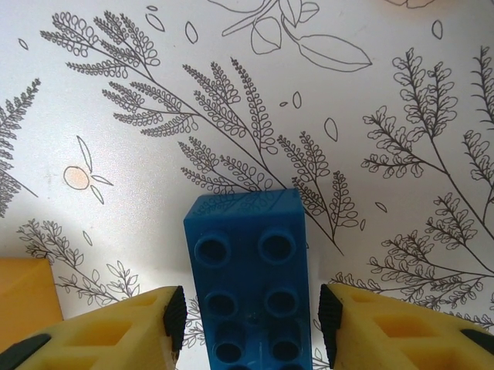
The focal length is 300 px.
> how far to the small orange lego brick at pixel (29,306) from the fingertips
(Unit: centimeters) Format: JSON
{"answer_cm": 7.5}
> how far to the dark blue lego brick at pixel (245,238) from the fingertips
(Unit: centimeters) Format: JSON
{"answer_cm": 2.4}
